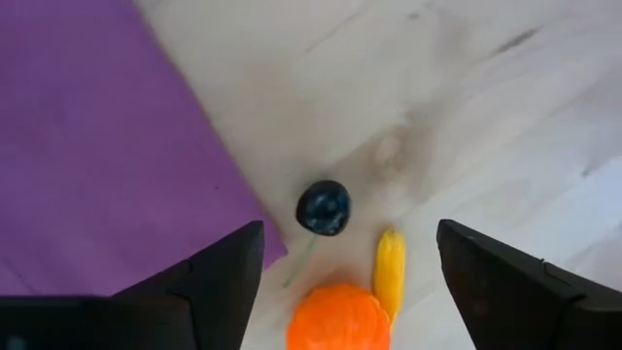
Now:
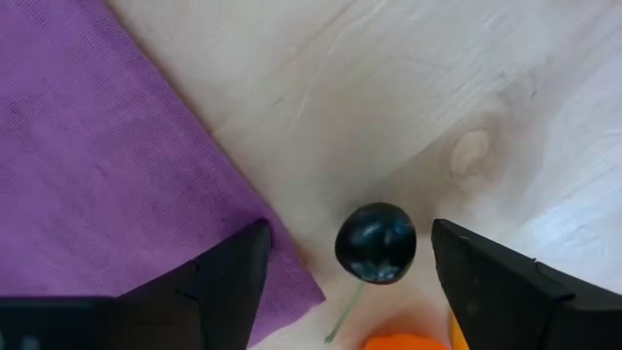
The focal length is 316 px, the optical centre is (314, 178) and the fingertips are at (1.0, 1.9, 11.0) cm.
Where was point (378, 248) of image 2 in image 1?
[325, 211]
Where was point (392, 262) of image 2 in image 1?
[335, 221]
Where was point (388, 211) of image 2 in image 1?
[333, 186]
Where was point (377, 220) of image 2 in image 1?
[325, 192]
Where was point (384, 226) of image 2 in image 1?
[330, 196]
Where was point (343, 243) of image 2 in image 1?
[301, 208]
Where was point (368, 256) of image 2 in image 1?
[319, 216]
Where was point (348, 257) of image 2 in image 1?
[305, 217]
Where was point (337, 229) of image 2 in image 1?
[298, 198]
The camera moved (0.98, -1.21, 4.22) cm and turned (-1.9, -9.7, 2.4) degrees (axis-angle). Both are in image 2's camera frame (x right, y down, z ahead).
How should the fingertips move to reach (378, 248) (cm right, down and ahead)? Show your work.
Same point in image 1: (325, 211)
Lens distortion: small
With the camera's turn undone = (325, 211) rotated by (1.9, 9.7, -2.4) degrees = (380, 199)
Parallax in y = 199 - 248 = -49 px
Pixels from centre = 199 - 178 = 21 px
Depth = (focal length * move down - pixels from centre * move ahead) / parallax = (316 * (-1.21) - 21 * 4.22) / (-49) = (-382.36 - 88.62) / (-49) = -470.98 / (-49) = 9.6 cm
Right of the camera = (x - centre x) * depth / focal length = (378 - 314) * 9.6 / 316 = 1.9 cm
Down from the camera = (y - centre y) * depth / focal length = (248 - 178) * 9.6 / 316 = 2.1 cm
Offset = (right, down, depth) - fingertips = (1.9, 2.1, 9.6) - (1.0, 1.9, 11.0) = (0.9, 0.2, -1.4) cm
Between the fingers? yes
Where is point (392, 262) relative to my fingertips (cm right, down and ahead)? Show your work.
Same point in image 1: (335, 221)
Lens distortion: small
With the camera's turn undone = (335, 221) rotated by (1.9, 9.7, -2.4) degrees = (391, 209)
Parallax in y = 209 - 262 = -53 px
Pixels from centre = 209 - 178 = 31 px
Depth = (focal length * move down - pixels from centre * move ahead) / parallax = (316 * (-1.21) - 31 * 4.22) / (-53) = (-382.36 - 130.82) / (-53) = -513.18 / (-53) = 9.7 cm
Right of the camera = (x - centre x) * depth / focal length = (392 - 314) * 9.7 / 316 = 2.4 cm
Down from the camera = (y - centre y) * depth / focal length = (262 - 178) * 9.7 / 316 = 2.6 cm
Offset = (right, down, depth) - fingertips = (2.4, 2.6, 9.7) - (1.0, 1.9, 11.0) = (1.4, 0.7, -1.3) cm
Between the fingers? yes
